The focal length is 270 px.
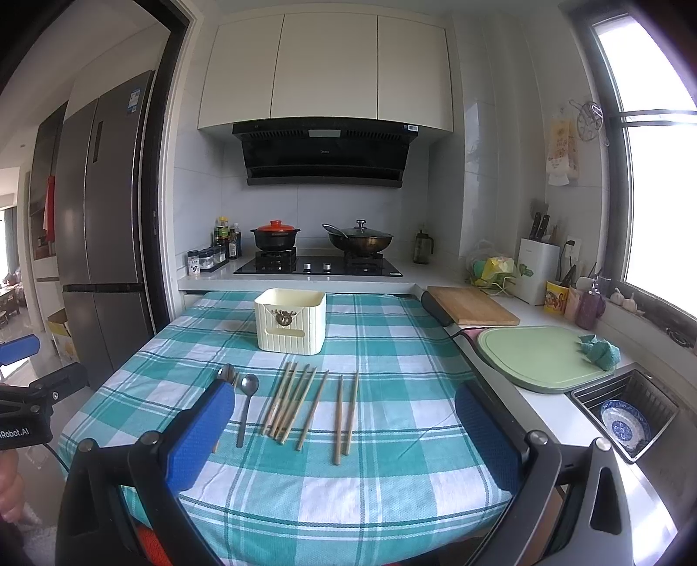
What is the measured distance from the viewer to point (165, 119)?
72.6 cm

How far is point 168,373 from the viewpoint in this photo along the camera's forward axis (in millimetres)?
508

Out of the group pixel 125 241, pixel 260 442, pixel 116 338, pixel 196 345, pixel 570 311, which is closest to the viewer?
pixel 260 442

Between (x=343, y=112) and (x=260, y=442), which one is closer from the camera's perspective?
(x=260, y=442)

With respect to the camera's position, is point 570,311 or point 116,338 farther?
point 116,338

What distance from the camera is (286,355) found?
635 millimetres

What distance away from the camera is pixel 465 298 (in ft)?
2.783

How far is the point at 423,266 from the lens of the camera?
143.3 centimetres

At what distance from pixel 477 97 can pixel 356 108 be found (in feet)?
1.973

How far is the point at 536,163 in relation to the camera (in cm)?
83.0

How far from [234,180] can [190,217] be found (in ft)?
1.571

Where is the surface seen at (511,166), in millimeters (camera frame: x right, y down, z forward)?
(741, -593, 901)

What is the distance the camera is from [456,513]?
0.249 metres

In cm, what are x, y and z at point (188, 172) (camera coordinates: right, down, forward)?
(-73.1, -60.8, 100.3)

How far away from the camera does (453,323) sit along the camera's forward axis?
705mm

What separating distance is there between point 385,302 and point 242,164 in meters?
1.213

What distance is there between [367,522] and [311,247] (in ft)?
4.891
